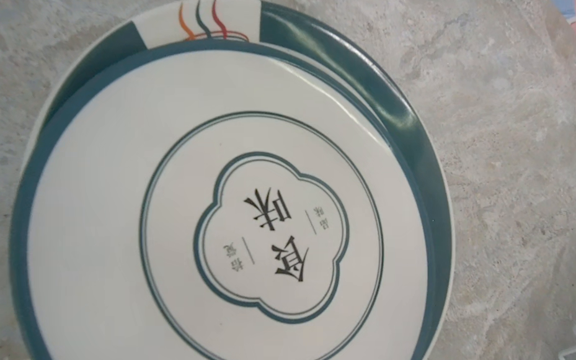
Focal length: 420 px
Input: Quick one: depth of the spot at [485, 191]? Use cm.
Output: roughly 28.2 cm
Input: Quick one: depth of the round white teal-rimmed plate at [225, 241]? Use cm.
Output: roughly 18.9 cm
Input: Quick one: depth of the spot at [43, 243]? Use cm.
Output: roughly 15.5 cm
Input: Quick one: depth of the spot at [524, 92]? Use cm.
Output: roughly 33.1 cm
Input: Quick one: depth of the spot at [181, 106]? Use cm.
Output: roughly 19.6 cm
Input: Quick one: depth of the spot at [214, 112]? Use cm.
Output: roughly 20.4 cm
